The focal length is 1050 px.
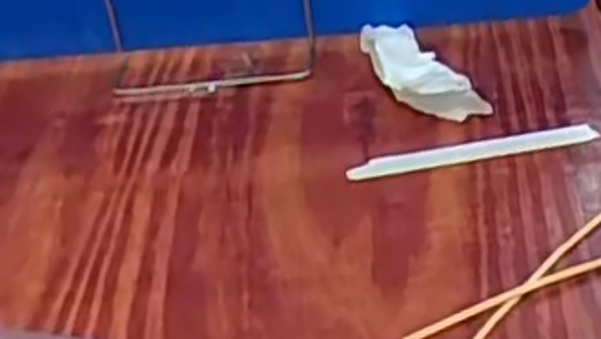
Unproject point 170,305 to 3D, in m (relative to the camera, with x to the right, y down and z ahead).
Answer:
(-0.070, 0.074, 0.599)

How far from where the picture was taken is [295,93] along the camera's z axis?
2.483ft

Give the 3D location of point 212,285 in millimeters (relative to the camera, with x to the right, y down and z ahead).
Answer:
(-49, 65, 618)

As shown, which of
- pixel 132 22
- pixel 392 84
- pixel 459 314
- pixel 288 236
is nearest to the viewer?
pixel 459 314

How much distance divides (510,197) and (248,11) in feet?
0.958

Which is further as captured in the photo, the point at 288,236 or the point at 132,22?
the point at 132,22

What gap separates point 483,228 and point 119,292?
0.698ft

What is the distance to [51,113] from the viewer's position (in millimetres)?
787

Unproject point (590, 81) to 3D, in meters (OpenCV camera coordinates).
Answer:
(0.207, -0.062, 0.734)

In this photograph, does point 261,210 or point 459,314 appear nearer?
point 459,314

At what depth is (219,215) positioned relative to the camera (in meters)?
0.682

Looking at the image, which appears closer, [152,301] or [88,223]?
[152,301]

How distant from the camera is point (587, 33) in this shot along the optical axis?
77.5cm

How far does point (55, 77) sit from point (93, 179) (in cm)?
14.8

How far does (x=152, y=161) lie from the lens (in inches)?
28.42

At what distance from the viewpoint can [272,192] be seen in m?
0.671

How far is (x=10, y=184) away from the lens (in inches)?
28.19

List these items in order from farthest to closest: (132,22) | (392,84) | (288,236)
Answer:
(132,22), (392,84), (288,236)

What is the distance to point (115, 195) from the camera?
2.289 feet

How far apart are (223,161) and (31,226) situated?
126 millimetres

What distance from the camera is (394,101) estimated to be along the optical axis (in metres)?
0.731

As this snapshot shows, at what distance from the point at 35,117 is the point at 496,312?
0.384m

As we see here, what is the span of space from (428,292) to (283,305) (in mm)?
82
